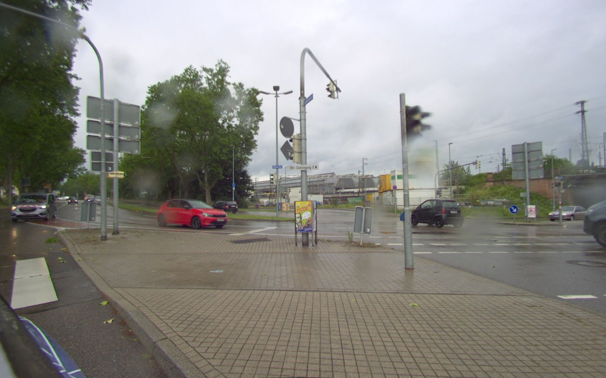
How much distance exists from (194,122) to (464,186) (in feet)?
167

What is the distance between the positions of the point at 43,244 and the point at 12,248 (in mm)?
641

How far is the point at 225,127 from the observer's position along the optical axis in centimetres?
4879

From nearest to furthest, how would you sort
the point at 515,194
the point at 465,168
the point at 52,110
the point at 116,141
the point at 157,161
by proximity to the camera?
the point at 116,141 → the point at 52,110 → the point at 515,194 → the point at 157,161 → the point at 465,168

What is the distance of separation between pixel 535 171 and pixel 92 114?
89.1 feet

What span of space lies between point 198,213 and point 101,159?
19.2 feet

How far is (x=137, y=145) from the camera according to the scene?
11825mm

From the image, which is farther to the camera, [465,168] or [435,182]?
[465,168]

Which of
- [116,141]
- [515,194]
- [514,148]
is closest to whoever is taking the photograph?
[116,141]

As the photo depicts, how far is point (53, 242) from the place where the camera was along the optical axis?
919 cm

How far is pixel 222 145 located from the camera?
51.7 metres

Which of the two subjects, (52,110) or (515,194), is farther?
(515,194)

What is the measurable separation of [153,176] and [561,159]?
7375cm

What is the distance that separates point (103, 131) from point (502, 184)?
5557cm

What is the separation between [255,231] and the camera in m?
12.2

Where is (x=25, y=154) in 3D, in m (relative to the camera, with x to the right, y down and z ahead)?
(-43.21, -5.21, 49.83)

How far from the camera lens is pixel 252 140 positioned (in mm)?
48174

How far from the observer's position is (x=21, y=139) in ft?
144

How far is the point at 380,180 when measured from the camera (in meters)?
53.8

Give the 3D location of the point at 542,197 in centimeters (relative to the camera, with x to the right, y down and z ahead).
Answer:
(3487, 132, 4491)

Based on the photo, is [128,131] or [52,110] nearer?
[128,131]

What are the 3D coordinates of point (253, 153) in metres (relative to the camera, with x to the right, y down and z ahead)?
(-7.09, -5.32, 49.77)

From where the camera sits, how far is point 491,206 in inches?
1541
